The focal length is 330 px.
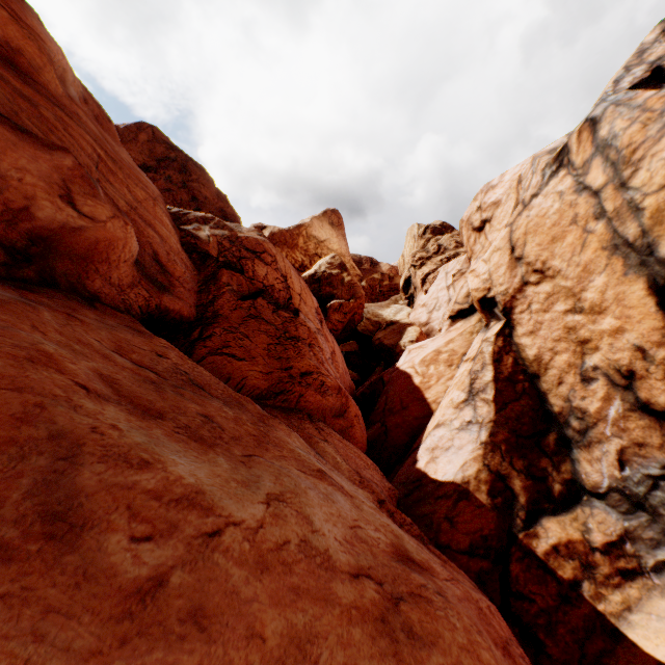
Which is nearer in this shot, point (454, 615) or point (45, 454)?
point (45, 454)

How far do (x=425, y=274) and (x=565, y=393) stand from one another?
32509 millimetres

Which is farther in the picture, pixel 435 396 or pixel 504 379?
pixel 435 396

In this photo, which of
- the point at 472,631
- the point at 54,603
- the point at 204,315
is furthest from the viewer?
the point at 204,315

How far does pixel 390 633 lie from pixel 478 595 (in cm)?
386

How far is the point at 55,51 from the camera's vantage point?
584 inches

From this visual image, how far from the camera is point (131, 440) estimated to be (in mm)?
4785

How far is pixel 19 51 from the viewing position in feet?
42.1

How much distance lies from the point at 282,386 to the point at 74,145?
39.8 feet

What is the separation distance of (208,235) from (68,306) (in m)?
12.6

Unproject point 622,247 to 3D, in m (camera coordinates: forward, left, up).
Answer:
(10.49, -9.16, 2.67)

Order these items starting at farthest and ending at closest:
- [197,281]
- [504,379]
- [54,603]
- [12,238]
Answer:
[197,281] > [504,379] > [12,238] > [54,603]

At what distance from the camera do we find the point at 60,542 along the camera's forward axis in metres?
3.23

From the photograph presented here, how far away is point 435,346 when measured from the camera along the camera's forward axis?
2092 centimetres

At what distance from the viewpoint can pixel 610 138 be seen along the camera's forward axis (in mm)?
10859

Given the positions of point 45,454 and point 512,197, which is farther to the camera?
point 512,197

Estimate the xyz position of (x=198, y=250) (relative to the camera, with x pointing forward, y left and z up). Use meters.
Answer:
(18.45, 7.41, 4.53)

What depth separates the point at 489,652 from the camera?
5.34 meters

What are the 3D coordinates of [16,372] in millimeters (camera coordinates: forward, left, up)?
(4590, 4368, -552)

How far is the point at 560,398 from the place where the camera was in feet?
41.9

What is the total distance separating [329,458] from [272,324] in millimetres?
9211

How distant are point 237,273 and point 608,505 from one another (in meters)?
19.2

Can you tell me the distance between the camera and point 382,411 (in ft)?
65.7
